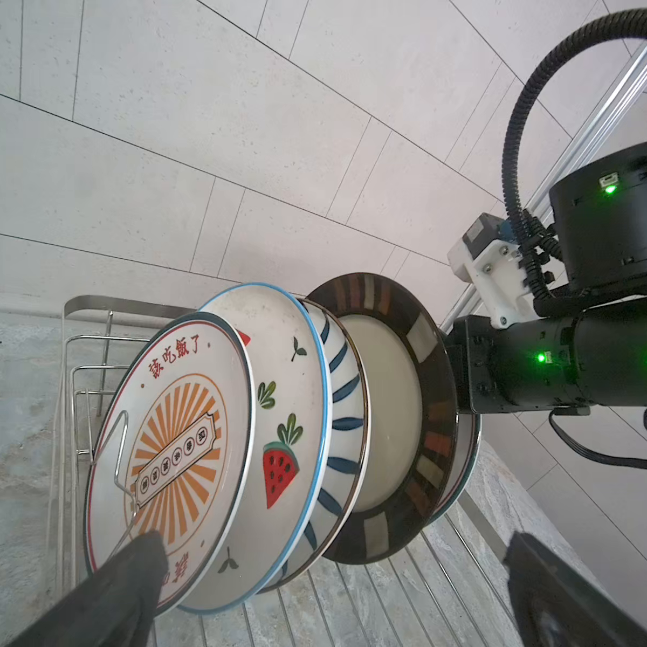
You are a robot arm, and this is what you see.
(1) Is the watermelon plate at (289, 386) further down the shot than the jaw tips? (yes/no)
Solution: no
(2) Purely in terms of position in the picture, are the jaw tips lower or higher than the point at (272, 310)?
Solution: lower
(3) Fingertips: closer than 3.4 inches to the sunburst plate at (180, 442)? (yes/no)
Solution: no
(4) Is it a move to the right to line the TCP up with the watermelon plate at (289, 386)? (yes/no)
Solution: no
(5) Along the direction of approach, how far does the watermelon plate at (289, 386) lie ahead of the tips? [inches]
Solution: 5.5
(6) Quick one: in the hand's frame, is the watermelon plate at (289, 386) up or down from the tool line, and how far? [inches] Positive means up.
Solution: -1.7
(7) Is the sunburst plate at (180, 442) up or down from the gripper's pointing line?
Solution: down
